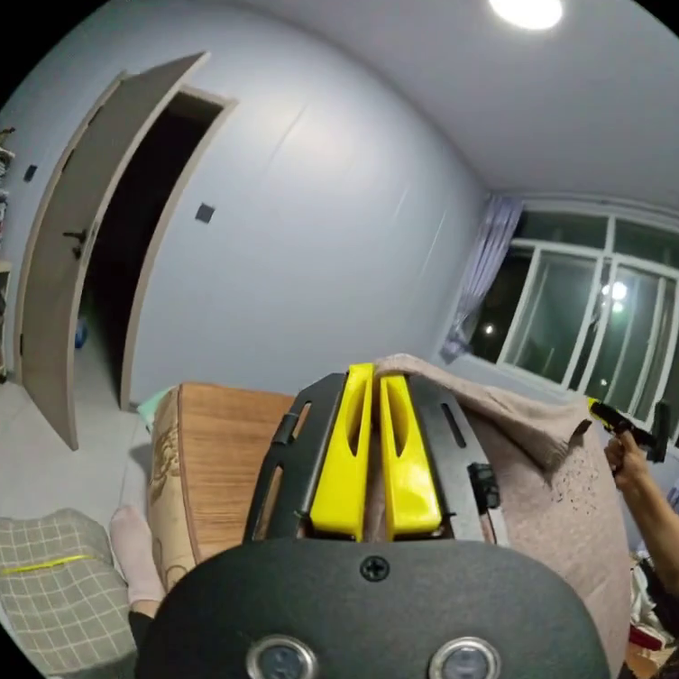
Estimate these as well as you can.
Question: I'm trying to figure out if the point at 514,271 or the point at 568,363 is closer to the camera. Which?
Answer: The point at 568,363.

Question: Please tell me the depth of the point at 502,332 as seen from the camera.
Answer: 10.2 feet.

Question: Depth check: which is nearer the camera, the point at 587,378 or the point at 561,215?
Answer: The point at 587,378.

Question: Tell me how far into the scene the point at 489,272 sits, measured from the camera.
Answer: 10.7 feet.

